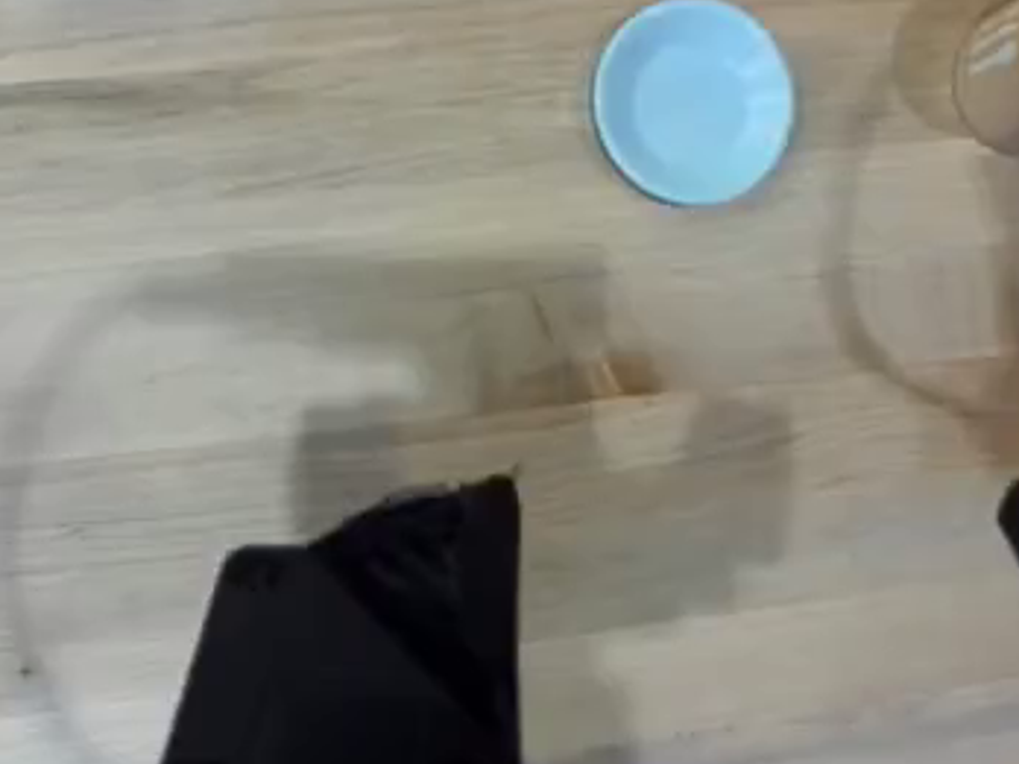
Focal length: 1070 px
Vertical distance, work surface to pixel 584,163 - 0.0 cm.
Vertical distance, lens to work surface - 41.3 cm.
